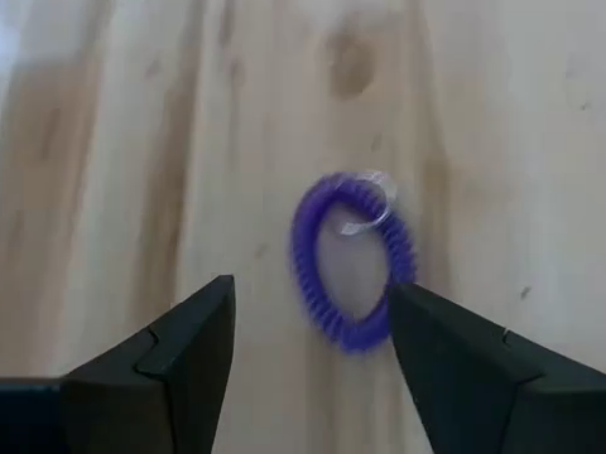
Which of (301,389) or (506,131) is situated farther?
(506,131)

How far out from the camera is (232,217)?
0.154 m

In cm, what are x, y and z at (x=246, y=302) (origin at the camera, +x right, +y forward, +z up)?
(-2.0, 14.5, -2.7)

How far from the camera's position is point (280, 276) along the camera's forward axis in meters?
0.147

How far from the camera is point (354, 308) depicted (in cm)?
14.2

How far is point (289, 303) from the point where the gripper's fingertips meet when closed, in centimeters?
3.6

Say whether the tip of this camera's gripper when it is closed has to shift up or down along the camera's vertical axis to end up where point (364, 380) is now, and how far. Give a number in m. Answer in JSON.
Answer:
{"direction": "down", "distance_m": 0.031}

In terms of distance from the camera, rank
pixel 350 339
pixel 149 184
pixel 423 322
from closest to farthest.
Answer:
pixel 423 322, pixel 350 339, pixel 149 184

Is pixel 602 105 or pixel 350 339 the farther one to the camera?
pixel 602 105

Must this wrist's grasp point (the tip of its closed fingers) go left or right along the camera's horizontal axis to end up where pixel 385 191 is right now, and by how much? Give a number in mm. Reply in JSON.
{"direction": "right", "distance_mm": 28}

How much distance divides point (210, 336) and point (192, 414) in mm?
14

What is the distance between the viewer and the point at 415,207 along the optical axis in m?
0.153

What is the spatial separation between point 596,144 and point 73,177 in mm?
202

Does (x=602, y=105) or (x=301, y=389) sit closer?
(x=301, y=389)

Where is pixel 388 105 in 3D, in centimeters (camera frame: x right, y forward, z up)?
(3.3, 16.5, 4.8)

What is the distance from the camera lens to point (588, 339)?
0.454 ft

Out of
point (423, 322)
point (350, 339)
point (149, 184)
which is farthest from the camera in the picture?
point (149, 184)

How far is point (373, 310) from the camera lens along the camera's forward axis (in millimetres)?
140

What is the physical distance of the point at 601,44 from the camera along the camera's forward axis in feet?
0.553

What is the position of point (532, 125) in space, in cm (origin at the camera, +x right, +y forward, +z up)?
(8.6, 16.0, 3.8)

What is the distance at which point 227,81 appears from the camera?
171 millimetres

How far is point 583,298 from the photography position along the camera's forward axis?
0.142 metres

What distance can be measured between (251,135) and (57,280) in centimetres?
9.4

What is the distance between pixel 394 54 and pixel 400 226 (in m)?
0.075

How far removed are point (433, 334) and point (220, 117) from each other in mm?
122

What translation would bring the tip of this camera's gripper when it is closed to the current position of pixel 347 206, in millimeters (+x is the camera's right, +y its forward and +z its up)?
(14, 42, 27)

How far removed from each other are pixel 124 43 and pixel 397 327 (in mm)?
168
